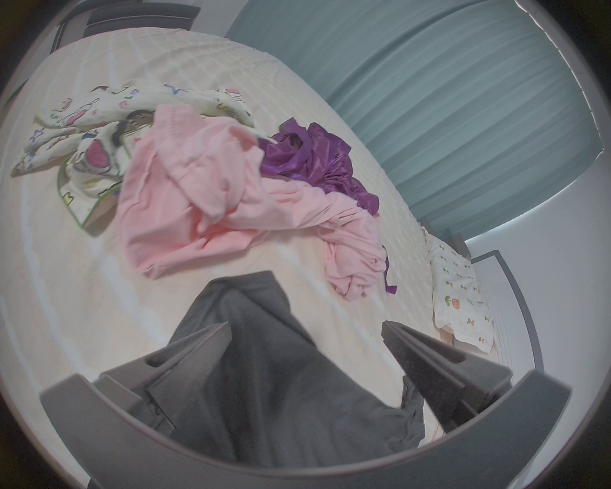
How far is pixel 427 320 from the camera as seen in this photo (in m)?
0.442

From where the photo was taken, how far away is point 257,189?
4.84 inches

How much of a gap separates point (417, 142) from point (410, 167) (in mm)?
198

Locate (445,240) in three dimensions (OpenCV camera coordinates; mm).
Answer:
(1186, -34, 1130)

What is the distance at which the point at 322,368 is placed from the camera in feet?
0.500

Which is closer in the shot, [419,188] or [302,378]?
[302,378]

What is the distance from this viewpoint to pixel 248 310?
0.140 meters

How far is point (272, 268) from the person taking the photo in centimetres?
18.3

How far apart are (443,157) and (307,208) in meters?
1.374

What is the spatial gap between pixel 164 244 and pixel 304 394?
183mm

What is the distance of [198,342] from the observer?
0.210ft

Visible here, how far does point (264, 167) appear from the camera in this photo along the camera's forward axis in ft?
0.545

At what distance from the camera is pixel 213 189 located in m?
0.101

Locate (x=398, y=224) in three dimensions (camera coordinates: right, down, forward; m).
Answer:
(0.361, -0.078, 0.586)

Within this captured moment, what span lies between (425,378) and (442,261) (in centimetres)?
94.1

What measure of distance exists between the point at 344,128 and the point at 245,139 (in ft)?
2.751

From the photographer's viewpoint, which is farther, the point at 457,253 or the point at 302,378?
the point at 457,253

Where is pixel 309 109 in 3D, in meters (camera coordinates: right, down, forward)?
(0.019, -0.514, 0.523)

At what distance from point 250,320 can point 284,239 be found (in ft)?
0.352

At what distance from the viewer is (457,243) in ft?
3.286

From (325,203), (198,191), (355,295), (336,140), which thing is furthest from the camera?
(336,140)

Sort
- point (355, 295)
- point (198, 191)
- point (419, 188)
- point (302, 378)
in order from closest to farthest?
point (198, 191) → point (302, 378) → point (355, 295) → point (419, 188)

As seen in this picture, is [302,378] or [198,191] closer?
[198,191]
